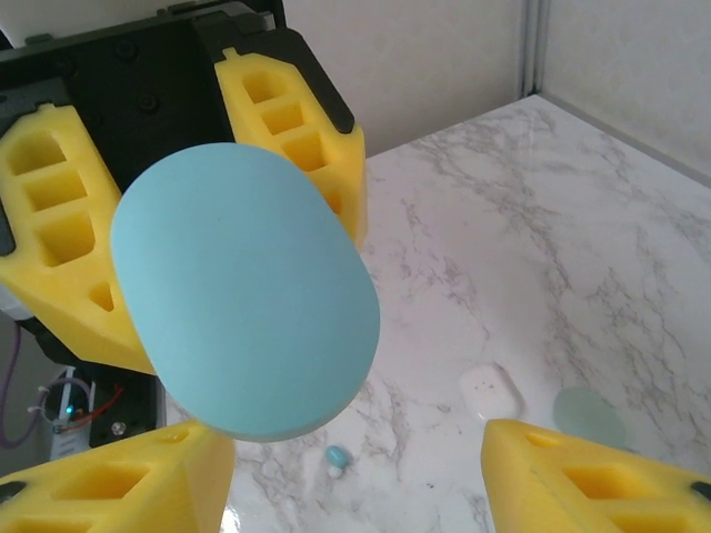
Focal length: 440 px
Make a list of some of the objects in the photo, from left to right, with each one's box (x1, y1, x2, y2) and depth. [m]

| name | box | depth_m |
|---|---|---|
| white plastic piece | [50, 366, 96, 461] | 0.474 |
| small blue bead | [326, 445, 349, 469] | 0.394 |
| white plastic piece | [328, 465, 344, 479] | 0.395 |
| white plastic piece | [460, 363, 524, 423] | 0.417 |
| pale green round object | [553, 388, 627, 449] | 0.386 |

